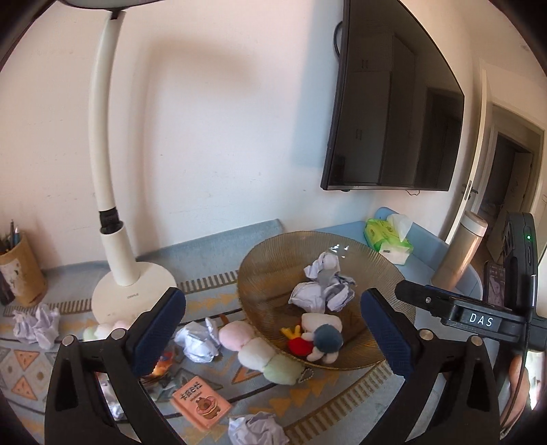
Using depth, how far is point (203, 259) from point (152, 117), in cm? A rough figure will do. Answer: About 28 cm
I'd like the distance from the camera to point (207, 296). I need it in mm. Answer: About 319 mm
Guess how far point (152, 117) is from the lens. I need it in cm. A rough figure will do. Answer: About 26 cm
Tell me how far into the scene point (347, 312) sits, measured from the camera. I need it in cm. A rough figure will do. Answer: About 32 cm
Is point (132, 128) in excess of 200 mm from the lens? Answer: Yes
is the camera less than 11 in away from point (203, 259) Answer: No
